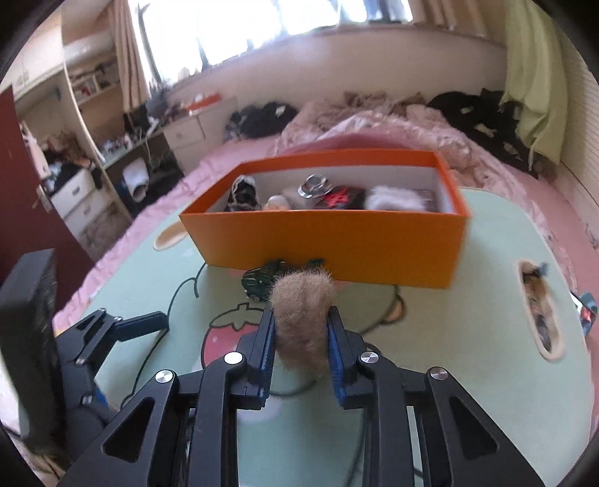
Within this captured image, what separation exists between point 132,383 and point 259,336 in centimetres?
16.0

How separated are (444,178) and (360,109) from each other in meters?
1.050

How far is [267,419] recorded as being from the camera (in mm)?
113

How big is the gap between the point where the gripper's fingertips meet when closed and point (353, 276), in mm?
62

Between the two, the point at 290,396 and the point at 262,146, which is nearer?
the point at 290,396

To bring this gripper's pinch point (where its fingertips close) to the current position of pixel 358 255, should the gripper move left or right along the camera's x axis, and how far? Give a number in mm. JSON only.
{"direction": "right", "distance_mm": 39}

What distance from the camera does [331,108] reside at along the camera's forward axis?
3.406 feet

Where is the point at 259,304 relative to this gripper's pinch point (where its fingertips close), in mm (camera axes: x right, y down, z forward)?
(-34, 4, 55)

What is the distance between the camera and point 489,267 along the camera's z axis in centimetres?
15.0

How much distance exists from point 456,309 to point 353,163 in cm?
17.8

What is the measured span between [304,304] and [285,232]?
0.068 metres

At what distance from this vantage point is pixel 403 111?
2.911 feet

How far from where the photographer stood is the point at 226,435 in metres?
0.044

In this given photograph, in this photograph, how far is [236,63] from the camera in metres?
1.126

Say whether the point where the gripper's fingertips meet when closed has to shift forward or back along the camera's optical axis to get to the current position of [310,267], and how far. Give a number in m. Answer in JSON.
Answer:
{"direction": "forward", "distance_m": 0.043}

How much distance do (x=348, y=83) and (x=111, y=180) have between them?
1871 millimetres

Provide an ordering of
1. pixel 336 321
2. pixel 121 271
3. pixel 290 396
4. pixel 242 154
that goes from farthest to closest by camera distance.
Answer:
1. pixel 242 154
2. pixel 121 271
3. pixel 290 396
4. pixel 336 321

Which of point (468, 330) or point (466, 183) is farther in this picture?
point (466, 183)

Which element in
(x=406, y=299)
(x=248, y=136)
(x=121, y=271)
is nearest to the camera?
(x=406, y=299)

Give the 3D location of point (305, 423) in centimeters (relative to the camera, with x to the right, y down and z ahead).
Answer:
(0.4, 9.7, 10.7)

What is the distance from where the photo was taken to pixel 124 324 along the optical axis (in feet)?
0.492

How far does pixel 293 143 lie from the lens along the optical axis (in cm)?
90.4

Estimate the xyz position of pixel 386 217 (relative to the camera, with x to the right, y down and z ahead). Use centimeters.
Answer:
(5.0, -2.2, 12.6)

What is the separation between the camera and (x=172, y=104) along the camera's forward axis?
1.475 m

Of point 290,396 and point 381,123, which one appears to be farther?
point 381,123

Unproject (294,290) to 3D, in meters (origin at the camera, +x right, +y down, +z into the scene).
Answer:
(-0.002, 0.017, 0.110)

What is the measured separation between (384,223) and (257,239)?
0.094 m
